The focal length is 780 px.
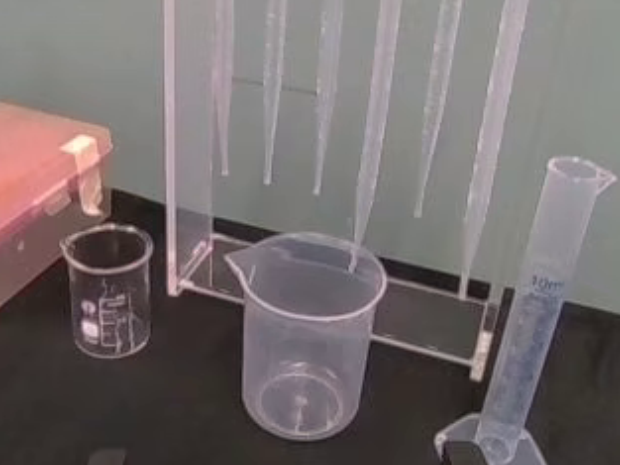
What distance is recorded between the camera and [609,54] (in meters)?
0.577

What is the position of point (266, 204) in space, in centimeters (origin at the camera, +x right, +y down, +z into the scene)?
(-4.3, -2.7, 75.6)

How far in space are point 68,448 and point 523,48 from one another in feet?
0.881

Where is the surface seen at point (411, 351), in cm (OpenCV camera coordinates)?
(4.6, 5.4, 36.8)

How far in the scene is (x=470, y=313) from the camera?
39.1 cm

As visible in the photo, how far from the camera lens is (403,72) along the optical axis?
618mm

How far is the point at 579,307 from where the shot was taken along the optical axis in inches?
16.07

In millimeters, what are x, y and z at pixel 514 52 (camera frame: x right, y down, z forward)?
(79, -71, 310)

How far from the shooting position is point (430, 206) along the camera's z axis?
675 mm

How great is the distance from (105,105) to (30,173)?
0.402m

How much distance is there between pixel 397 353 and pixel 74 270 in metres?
0.150

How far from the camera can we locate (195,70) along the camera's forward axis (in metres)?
0.337

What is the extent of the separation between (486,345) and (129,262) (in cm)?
16.7

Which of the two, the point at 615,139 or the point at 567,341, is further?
the point at 615,139

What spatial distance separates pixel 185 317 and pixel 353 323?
0.116 metres

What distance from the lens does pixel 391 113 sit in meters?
0.638

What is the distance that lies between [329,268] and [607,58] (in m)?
0.360

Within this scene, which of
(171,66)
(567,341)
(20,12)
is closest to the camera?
(171,66)

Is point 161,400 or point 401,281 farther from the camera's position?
point 401,281

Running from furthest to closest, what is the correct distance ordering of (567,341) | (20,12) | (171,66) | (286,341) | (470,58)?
1. (20,12)
2. (470,58)
3. (567,341)
4. (171,66)
5. (286,341)

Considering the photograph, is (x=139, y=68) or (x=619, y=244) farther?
(x=139, y=68)

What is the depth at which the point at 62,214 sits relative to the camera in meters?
0.392

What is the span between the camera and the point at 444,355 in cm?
36.6
